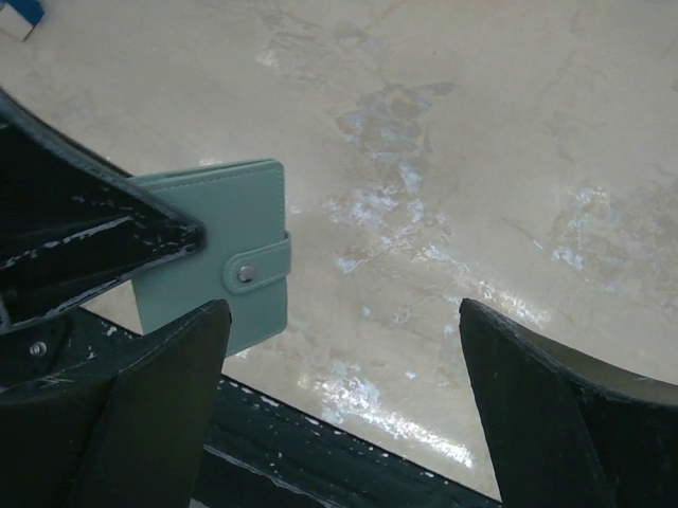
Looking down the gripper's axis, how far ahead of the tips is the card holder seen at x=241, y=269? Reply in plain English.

0.047 m.

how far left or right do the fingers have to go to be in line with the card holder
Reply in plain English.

From here, 0.051 m to the left.

